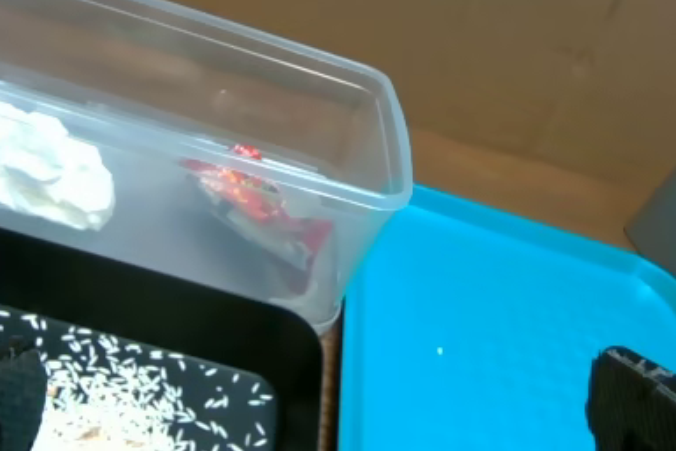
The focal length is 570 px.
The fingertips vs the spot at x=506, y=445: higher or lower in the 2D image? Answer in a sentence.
The fingertips are higher in the 2D image.

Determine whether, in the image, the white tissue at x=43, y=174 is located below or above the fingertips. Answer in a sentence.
In the image, the white tissue at x=43, y=174 is above the fingertips.

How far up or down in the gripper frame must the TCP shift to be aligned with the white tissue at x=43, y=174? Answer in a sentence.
It's 0.052 m down.

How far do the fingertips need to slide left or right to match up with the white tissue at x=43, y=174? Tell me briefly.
0.134 m to the left or so.

